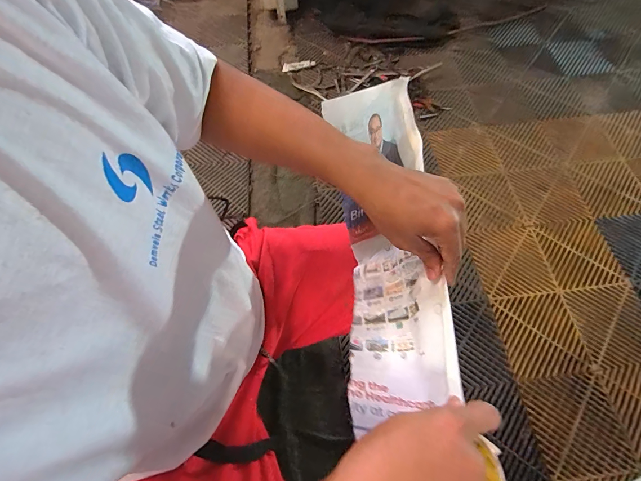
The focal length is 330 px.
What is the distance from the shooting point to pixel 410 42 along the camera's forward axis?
49.27 inches

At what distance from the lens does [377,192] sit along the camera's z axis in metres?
0.333

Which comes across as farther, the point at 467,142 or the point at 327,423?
the point at 467,142

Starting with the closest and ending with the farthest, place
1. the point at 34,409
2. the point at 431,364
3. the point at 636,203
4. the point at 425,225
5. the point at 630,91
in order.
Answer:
the point at 34,409
the point at 425,225
the point at 431,364
the point at 636,203
the point at 630,91

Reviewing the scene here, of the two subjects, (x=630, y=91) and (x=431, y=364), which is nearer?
(x=431, y=364)

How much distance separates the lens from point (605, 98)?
1133mm

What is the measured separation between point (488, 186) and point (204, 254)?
3.094 ft

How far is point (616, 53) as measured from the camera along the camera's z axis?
124.6cm

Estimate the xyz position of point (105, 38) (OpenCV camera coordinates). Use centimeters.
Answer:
(-15.1, -14.1, 22.8)

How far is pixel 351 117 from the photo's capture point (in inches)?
17.33

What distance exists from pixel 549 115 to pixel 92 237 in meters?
1.373

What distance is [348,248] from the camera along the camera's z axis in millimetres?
526

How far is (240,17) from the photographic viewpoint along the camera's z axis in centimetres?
145.6

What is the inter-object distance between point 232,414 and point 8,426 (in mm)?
286

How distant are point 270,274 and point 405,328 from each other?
0.225 metres

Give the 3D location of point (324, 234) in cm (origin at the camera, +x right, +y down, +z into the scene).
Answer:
(0.7, -1.0, 55.5)

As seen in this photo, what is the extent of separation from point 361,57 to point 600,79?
2.874 ft

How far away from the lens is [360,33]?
1272mm

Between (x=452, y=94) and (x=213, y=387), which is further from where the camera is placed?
(x=452, y=94)

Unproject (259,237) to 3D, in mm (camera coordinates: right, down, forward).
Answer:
(-106, -5, 571)

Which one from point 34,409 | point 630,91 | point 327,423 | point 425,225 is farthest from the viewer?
point 630,91

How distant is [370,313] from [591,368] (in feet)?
2.250

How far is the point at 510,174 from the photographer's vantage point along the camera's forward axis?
102.6 cm
